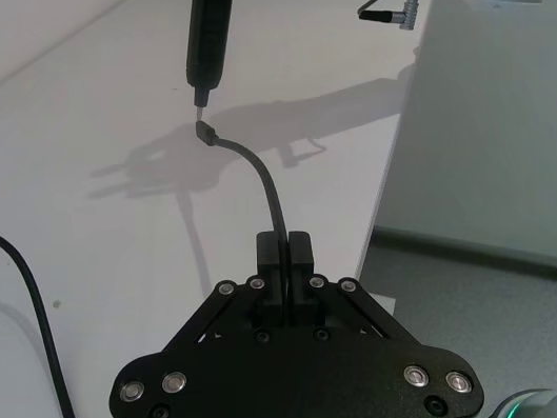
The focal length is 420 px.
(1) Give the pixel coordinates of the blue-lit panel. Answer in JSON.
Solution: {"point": null}
